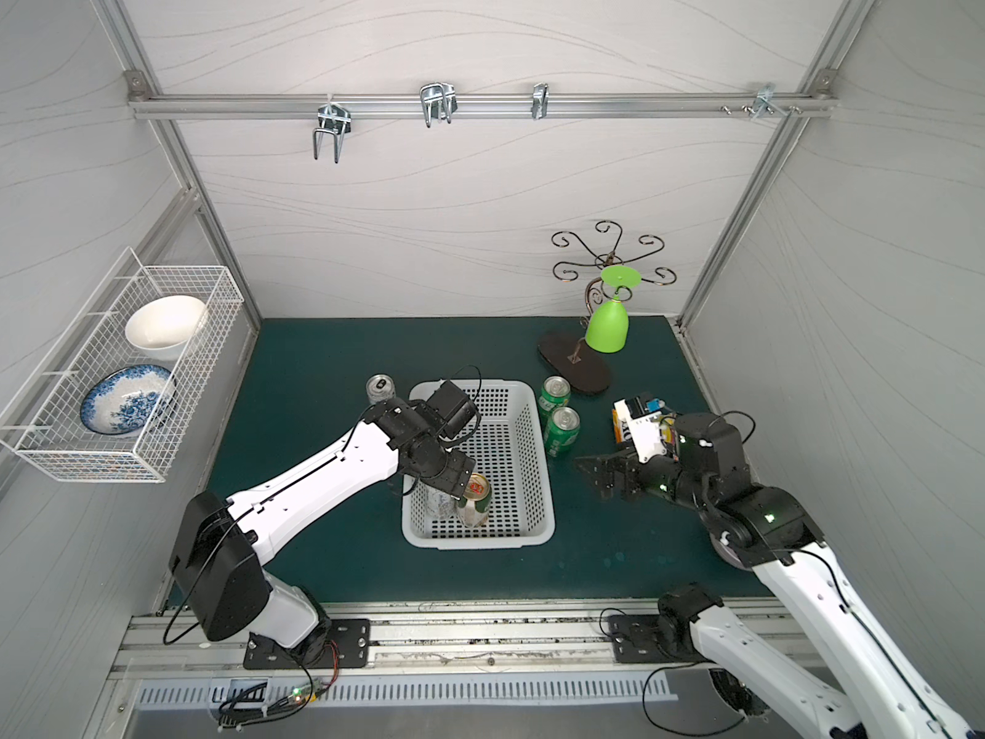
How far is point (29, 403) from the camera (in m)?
0.58
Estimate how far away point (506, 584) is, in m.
0.80
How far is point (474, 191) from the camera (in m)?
1.00
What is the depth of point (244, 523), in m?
0.43
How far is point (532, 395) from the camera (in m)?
0.97
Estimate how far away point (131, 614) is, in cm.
77.3
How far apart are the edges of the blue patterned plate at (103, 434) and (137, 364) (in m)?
0.10
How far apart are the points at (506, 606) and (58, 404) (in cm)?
76.2
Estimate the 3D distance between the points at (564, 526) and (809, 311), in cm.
62.2
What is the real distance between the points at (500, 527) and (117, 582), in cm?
65.9
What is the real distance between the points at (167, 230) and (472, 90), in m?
0.63
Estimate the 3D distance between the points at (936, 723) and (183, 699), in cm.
92.0
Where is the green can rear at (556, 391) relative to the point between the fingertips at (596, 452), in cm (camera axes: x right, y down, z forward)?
-1.4, -8.4, 23.1
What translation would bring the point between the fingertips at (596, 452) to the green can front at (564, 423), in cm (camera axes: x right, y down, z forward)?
-0.9, -2.3, 18.1
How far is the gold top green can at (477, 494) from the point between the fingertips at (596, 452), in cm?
22.1
